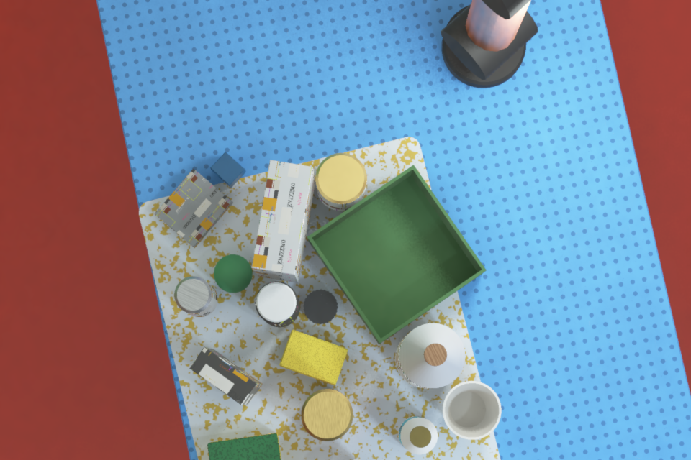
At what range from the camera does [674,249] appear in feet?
11.879

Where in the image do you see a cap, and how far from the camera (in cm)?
(320,306), 265.6 cm

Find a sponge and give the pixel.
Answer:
(313, 357)

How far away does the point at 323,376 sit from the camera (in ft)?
8.644

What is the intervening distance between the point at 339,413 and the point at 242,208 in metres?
0.354

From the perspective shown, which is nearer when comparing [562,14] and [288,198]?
[288,198]

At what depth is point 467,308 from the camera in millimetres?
2678

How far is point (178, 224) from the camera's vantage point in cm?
266.3

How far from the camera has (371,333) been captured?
2.645 metres

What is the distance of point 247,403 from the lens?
2631mm

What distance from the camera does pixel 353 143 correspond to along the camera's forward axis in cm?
270.0

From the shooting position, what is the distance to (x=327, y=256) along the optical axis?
268.1 cm

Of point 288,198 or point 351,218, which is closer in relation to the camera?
point 288,198

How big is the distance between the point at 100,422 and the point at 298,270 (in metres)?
1.122

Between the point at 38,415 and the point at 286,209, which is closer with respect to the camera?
the point at 286,209

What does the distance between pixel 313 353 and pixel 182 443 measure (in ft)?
3.336

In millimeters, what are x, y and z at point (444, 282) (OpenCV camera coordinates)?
(147, 77, 2678)

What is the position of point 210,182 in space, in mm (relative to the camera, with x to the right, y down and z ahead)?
(-200, -70, 2669)

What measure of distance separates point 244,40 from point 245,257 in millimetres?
328
